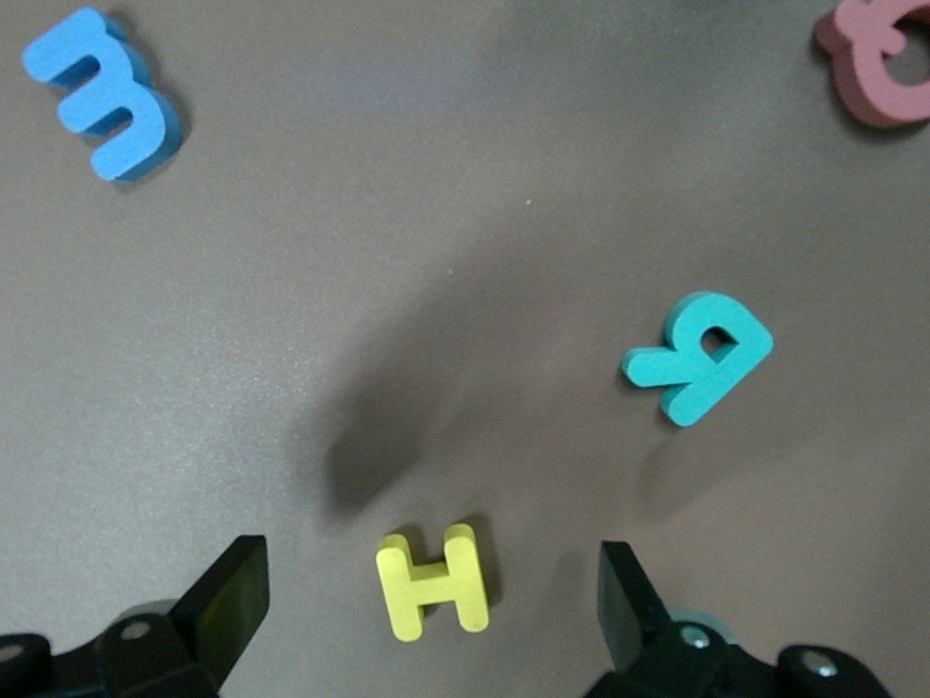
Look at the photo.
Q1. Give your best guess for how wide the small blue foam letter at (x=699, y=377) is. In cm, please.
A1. Best guess: 2.9 centimeters.

